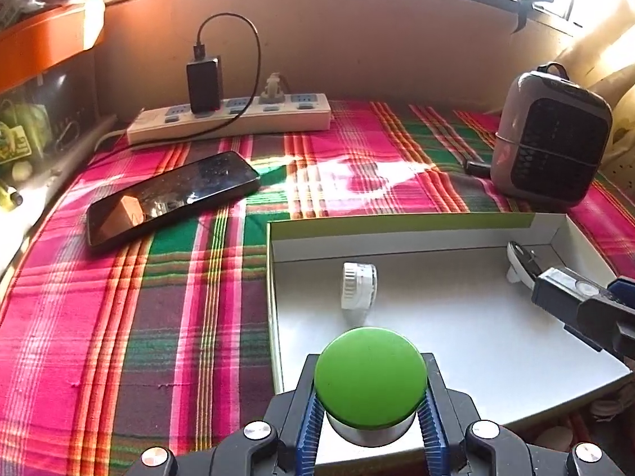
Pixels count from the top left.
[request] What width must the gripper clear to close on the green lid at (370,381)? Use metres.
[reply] 0.033 metres
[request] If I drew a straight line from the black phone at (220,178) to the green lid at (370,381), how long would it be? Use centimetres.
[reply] 25.2 centimetres
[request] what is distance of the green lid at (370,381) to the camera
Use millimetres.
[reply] 98 millimetres
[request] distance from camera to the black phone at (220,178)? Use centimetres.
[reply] 27.9 centimetres
